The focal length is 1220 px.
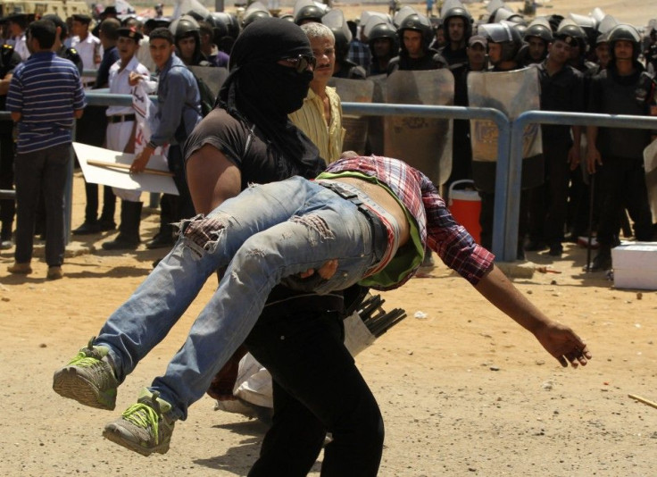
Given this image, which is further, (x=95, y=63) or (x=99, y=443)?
(x=95, y=63)

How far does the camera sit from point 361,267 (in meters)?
3.40

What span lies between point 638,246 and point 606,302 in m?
0.75

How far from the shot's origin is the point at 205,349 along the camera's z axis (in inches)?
125

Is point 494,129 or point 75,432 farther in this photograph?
point 494,129

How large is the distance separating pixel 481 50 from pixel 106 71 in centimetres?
353

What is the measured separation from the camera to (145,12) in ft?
128

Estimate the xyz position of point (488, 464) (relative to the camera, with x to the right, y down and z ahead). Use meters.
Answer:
(0.69, 0.97, 5.24)

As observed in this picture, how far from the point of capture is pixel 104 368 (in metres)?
3.15

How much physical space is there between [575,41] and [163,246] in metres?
4.23

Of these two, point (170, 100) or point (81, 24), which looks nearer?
point (170, 100)

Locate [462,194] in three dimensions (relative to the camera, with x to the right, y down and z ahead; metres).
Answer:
(1.14, -0.37, 10.36)

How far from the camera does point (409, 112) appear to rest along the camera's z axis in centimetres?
947

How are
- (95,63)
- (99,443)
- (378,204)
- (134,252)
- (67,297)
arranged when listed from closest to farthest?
(378,204), (99,443), (67,297), (134,252), (95,63)

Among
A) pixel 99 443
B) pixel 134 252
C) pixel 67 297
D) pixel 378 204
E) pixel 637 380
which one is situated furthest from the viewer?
pixel 134 252

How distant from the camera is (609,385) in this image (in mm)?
6574

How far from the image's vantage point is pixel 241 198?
339 cm

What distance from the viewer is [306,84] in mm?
4105

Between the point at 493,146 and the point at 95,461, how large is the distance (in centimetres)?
542

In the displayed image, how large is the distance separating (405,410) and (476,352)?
143cm

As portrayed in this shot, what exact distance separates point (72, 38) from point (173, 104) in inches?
278

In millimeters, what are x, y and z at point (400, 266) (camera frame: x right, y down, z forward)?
(220, 86, 3734)

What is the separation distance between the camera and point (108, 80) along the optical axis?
37.9ft
